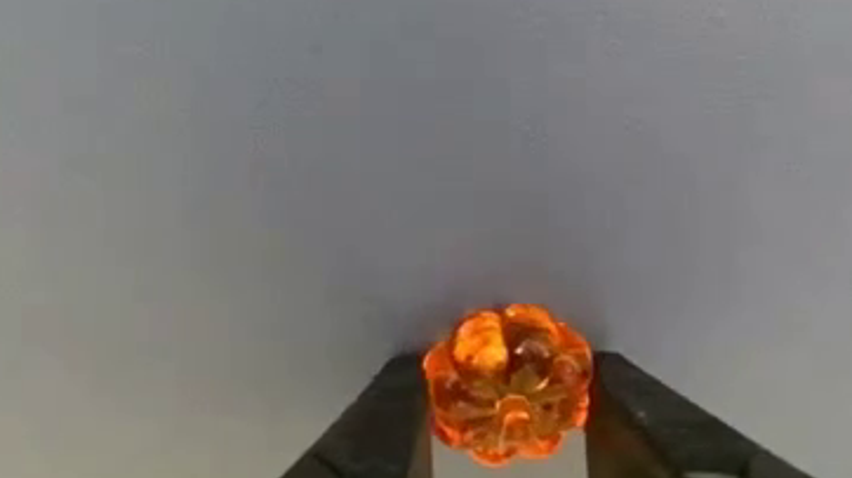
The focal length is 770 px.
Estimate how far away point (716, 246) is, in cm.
10.0
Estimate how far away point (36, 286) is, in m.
0.09
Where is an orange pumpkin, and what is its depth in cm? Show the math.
Position in the image: (509, 382)
Edges: (499, 308), (522, 457)
Size in the image = √((522 − 499)² + (457 − 308)²) = 151 px
Physical size ≈ 2.1 cm
Distance from the camera = focal length × physical size / size in the image = 770 × 2.1 / 151 = 10.7 cm
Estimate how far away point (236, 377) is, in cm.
10.4
